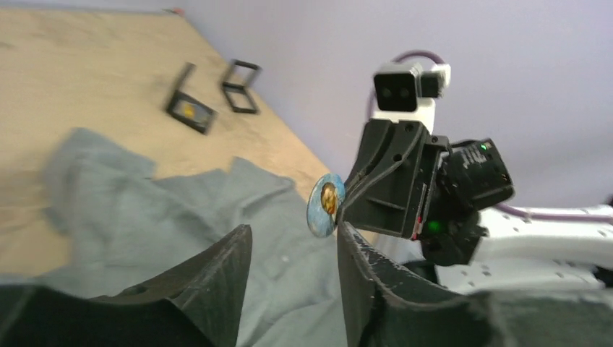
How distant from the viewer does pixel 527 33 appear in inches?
20.78

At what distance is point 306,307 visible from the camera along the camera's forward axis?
1.470 ft

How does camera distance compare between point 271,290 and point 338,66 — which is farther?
point 338,66

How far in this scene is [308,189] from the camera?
2.171 feet

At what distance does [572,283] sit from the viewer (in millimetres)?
393

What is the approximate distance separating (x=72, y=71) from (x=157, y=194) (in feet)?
1.053

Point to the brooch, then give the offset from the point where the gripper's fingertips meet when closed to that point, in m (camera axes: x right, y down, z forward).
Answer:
(326,204), offset (0.018, -0.006, 0.057)

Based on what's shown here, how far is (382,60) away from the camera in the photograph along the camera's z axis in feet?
2.089

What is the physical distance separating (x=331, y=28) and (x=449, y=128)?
1.061ft

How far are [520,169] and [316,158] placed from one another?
0.431 meters

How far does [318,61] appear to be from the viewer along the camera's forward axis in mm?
690

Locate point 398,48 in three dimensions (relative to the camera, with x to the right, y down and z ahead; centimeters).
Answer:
(17.4, -25.4, 61.6)

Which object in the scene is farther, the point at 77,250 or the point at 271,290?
the point at 271,290

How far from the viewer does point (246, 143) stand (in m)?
0.619

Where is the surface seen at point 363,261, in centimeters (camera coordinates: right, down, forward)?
(1.6, 2.6, 9.7)

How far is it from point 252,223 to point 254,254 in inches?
2.12

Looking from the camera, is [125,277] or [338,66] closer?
[125,277]

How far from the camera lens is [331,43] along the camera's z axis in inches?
26.13
